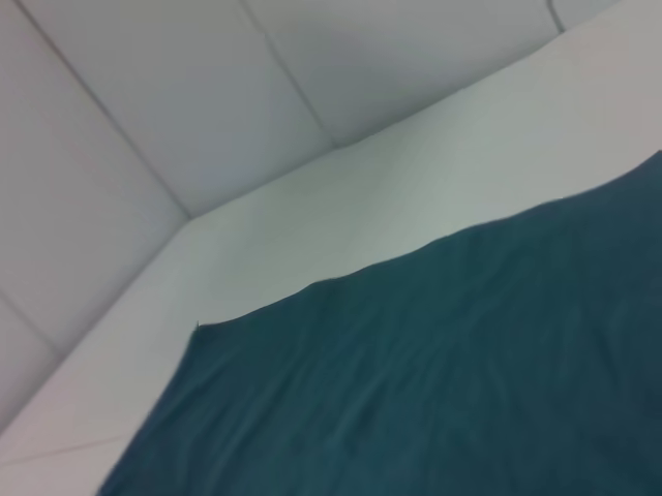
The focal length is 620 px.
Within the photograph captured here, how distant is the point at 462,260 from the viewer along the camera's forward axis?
1.779 feet

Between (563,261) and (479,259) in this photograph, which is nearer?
(563,261)

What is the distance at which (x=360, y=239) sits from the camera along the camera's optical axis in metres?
0.707

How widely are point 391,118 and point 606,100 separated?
40.8cm

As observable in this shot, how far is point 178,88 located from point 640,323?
92.1 cm

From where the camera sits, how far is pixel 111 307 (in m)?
1.084

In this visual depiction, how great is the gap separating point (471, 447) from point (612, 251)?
0.176 metres

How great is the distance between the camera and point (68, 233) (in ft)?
3.555

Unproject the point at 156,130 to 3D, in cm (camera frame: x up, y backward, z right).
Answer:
(22.4, -117.3, -33.5)

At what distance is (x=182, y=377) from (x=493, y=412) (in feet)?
1.306

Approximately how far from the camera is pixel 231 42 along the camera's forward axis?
101.7cm

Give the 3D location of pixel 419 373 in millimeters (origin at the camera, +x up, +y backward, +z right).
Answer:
(-89, -454, 60)

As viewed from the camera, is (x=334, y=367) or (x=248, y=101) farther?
(x=248, y=101)

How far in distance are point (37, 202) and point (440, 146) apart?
0.681m

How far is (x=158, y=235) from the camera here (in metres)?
1.225

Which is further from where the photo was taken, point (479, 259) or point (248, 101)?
point (248, 101)

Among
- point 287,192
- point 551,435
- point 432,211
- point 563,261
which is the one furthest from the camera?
point 287,192

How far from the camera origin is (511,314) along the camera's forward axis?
1.467ft

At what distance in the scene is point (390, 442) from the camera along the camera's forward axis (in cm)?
41.2

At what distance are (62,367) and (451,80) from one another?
0.730 metres

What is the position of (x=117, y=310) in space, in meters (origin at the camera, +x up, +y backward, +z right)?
(-0.099, -1.049, -0.365)

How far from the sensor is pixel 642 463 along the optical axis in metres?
0.300

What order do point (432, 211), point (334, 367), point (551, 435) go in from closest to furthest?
point (551, 435), point (334, 367), point (432, 211)
